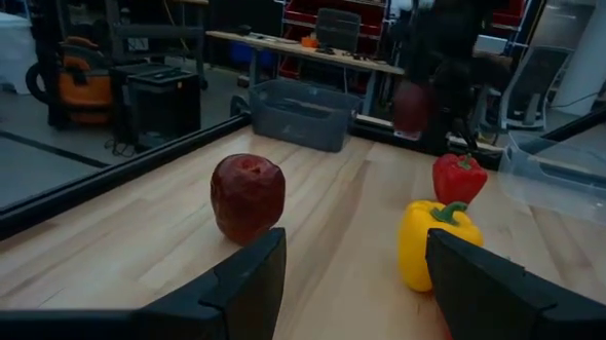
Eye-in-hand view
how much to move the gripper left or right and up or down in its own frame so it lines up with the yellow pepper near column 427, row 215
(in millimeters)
It's 76 millimeters right and 70 millimeters down in the gripper's frame.
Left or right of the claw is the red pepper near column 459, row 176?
Right, that's it.
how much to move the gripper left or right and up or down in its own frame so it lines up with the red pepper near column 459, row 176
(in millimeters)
The in-plane displacement from the gripper axis to the red pepper near column 459, row 176 amounts to 159 millimeters right and 80 millimeters down.
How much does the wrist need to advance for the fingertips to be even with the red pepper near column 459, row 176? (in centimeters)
It's 32.3 centimeters.
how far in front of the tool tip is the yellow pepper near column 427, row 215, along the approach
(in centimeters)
Approximately 17.7 centimeters.
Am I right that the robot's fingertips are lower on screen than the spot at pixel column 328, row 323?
No.
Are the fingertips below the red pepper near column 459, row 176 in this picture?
Yes.
